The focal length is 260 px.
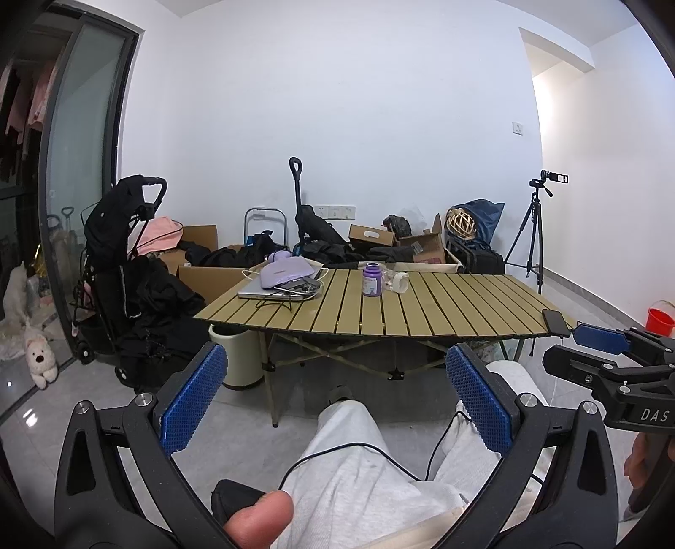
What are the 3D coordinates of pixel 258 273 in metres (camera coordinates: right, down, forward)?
(-0.314, 0.016, 1.023)

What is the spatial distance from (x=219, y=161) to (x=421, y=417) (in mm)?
1862

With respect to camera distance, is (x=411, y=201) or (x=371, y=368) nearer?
(x=371, y=368)

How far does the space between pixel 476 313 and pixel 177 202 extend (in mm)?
1966

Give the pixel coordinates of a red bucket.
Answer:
[660, 320]

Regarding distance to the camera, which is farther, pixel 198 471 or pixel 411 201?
pixel 411 201

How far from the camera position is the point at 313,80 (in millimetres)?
1358

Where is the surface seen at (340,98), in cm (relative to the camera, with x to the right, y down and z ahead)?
(2.7, -107.3, 138.6)

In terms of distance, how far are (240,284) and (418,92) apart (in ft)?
5.045

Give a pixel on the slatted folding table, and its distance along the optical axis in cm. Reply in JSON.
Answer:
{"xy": [443, 308], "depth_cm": 72.0}

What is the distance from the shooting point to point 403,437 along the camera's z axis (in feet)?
2.540

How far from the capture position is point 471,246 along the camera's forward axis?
1319 millimetres

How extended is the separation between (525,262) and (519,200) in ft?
1.391

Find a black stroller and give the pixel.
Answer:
(122,236)

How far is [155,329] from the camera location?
842 mm

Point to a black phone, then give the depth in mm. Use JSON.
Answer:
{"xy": [556, 322], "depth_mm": 542}

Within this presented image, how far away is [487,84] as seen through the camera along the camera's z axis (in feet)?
4.061

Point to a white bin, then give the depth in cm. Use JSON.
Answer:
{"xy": [238, 354], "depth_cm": 95.1}

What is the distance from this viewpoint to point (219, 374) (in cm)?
9.9

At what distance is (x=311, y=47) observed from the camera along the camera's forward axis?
128.6 cm

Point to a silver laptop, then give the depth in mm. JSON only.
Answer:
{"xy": [270, 292], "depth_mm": 785}

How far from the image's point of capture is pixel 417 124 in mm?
1386

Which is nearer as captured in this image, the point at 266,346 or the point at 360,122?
the point at 266,346
